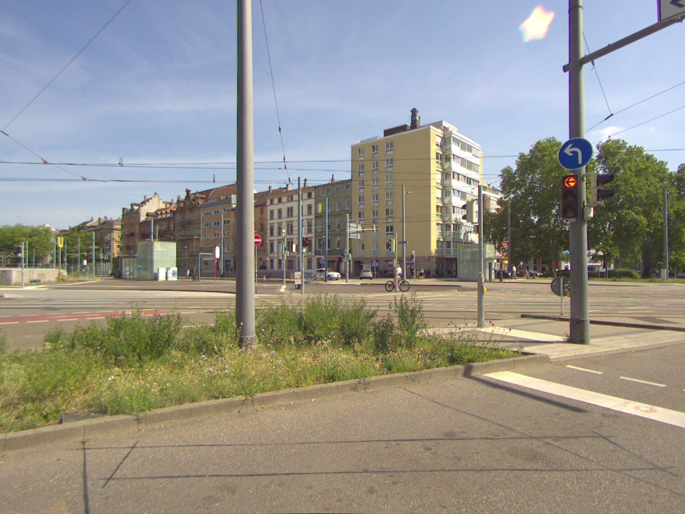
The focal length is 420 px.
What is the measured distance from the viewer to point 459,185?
72.0 metres

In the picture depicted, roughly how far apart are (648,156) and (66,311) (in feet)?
273

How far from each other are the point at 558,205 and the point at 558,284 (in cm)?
562

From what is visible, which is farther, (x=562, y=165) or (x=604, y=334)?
(x=604, y=334)

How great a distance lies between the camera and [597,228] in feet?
204

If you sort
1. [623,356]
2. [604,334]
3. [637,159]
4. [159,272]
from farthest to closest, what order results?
1. [637,159]
2. [159,272]
3. [604,334]
4. [623,356]

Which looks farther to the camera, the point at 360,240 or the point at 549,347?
the point at 360,240

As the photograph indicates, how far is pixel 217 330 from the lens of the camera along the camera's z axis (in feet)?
25.6

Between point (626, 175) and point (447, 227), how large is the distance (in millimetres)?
24263

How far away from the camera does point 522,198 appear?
62.5m

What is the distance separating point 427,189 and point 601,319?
185ft

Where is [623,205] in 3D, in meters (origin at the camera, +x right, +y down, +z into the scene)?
(38.27, -6.73, 59.73)

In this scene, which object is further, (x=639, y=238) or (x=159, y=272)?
(x=639, y=238)

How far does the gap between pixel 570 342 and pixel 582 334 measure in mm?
311

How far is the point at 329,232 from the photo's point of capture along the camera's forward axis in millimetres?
79260

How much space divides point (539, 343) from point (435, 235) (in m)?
61.5

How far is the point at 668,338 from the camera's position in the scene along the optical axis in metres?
8.72

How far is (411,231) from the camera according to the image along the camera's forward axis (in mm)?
68051

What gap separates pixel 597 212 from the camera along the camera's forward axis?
2384 inches

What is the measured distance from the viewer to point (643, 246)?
2763 inches

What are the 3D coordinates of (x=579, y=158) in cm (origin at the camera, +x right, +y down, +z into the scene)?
(455, -182, 839)

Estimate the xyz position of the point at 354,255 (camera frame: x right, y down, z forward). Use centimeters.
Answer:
(212, -35, 7531)

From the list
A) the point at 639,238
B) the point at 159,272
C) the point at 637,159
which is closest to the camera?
the point at 159,272
